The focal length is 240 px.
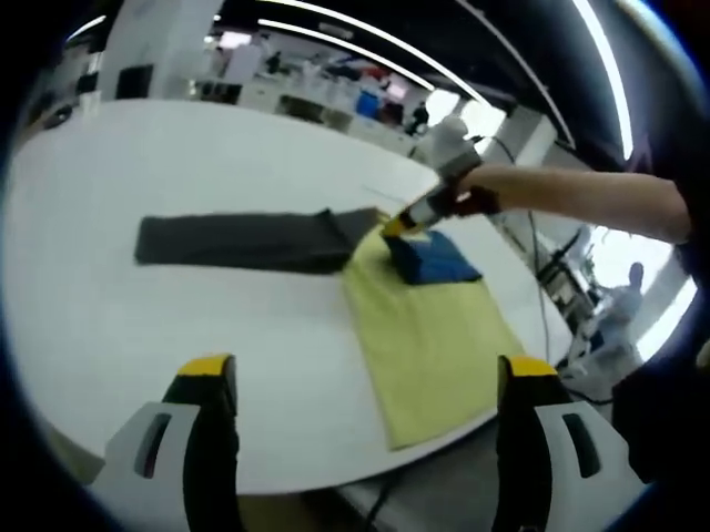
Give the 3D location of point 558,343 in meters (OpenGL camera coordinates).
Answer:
(0.582, -0.251, -0.496)

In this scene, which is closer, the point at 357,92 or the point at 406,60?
the point at 357,92

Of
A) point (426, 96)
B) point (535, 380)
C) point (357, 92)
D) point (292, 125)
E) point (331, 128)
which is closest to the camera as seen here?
point (535, 380)

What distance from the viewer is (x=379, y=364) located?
0.824ft

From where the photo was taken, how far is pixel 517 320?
46.7cm

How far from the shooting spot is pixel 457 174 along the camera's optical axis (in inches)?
10.51

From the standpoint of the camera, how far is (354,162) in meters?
0.73

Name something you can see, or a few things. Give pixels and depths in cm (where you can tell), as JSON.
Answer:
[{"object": "large white round tabletop", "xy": [100, 288]}, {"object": "pale yellow rectangular sheet", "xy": [433, 344], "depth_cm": 30.8}]

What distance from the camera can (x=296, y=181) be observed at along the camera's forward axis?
18.74 inches

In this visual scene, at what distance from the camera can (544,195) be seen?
228 mm

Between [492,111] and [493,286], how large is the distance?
5812 millimetres

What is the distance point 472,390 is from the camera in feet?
0.89

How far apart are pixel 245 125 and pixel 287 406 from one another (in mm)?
795

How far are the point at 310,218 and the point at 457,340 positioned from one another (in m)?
0.31

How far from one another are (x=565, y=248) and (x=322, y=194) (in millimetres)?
1117

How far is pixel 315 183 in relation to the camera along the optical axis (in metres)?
0.50

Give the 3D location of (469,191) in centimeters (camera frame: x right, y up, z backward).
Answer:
(13.5, 8.8, -27.4)

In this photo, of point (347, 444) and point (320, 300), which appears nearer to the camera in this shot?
point (347, 444)
